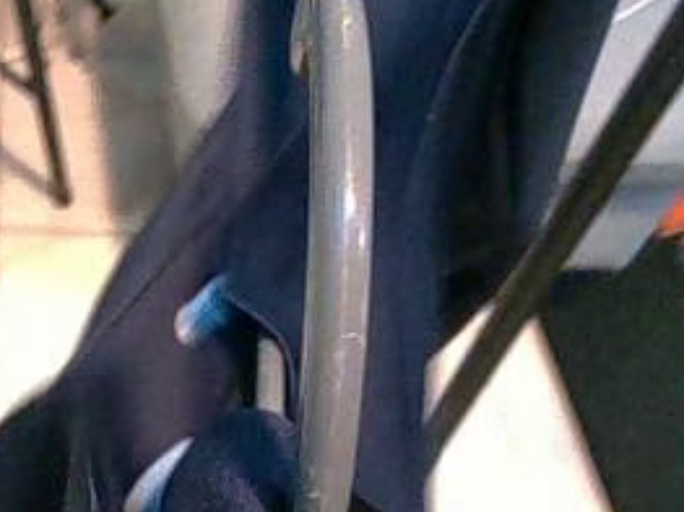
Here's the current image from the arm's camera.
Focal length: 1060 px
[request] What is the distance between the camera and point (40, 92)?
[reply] Close to 38.3 inches.
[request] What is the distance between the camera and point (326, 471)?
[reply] Close to 3.2 inches.
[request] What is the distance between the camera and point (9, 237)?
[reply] Close to 42.1 inches.
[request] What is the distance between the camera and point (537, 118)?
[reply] Close to 7.0 inches.
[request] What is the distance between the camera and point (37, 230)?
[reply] Close to 42.7 inches.
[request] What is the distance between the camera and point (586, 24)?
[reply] Close to 6.8 inches.
